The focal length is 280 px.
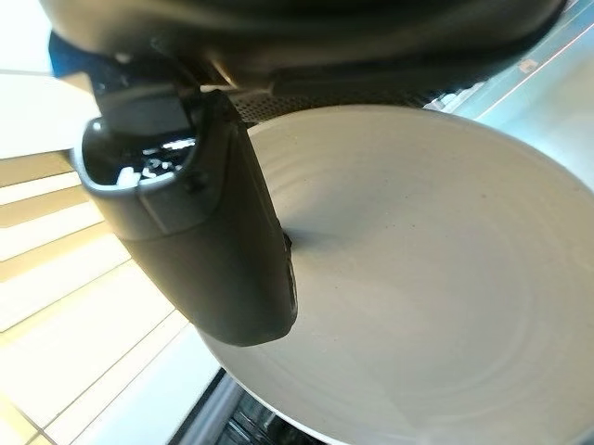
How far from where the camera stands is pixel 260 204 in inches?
2.34

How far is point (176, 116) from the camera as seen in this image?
0.153 ft

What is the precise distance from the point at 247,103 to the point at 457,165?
0.065 metres

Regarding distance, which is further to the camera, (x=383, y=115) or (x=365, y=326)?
(x=365, y=326)

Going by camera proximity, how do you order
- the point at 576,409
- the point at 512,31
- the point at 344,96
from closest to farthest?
the point at 512,31
the point at 344,96
the point at 576,409

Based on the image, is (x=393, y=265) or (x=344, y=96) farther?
(x=393, y=265)

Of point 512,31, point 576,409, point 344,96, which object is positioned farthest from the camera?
point 576,409

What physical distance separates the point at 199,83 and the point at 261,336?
0.215ft

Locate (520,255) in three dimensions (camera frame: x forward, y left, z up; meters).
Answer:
(0.095, -0.075, -0.008)

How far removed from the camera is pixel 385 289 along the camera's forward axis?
126mm

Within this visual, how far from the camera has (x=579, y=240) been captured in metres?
0.080

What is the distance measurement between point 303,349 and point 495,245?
0.336ft

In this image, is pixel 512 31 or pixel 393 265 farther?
pixel 393 265

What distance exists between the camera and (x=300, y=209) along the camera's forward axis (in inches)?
4.54

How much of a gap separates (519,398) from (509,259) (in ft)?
0.209

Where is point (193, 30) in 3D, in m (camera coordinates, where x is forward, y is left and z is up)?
(0.041, 0.015, 0.029)

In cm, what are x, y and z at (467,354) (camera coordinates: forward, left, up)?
(12.4, -7.5, -5.4)

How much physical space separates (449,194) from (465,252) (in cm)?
2.7

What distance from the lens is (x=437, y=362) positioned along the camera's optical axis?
0.430 feet

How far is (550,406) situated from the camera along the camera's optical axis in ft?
0.348

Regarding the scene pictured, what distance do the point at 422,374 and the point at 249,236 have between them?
0.124m

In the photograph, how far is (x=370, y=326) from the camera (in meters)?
0.136

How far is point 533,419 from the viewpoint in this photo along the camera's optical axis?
11.1 centimetres
